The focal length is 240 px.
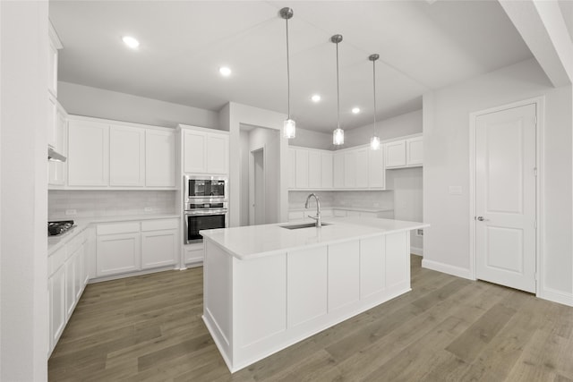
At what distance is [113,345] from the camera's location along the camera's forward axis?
2.00 m

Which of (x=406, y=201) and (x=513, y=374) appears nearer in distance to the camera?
(x=513, y=374)

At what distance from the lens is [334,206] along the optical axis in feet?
21.6

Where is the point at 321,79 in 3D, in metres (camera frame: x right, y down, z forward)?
(0.51, -1.61, 3.48)

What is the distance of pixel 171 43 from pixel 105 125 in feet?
5.96

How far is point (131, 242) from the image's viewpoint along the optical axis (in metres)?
3.58

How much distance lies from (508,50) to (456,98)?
2.90ft

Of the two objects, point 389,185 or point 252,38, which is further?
point 389,185

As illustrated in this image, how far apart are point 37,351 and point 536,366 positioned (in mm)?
2926

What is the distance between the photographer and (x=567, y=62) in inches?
93.1

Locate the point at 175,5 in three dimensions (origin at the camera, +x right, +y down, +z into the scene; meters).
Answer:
(-0.96, -1.61, 2.11)

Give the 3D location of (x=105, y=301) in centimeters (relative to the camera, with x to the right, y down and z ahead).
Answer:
(-211, 128, 282)

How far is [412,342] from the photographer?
2.02m

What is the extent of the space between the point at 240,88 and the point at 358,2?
2144 mm

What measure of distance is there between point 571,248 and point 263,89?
4.29 meters

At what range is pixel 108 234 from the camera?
343 centimetres

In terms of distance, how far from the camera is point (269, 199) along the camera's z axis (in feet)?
17.2

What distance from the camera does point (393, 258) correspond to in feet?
9.45

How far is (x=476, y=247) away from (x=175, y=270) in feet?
14.8

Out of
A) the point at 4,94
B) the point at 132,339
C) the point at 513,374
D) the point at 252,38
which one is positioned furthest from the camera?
the point at 252,38

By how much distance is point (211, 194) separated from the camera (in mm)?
4133

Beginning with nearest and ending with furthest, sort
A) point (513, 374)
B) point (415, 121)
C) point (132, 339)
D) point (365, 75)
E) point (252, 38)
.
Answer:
1. point (513, 374)
2. point (132, 339)
3. point (252, 38)
4. point (365, 75)
5. point (415, 121)

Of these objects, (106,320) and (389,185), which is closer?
(106,320)
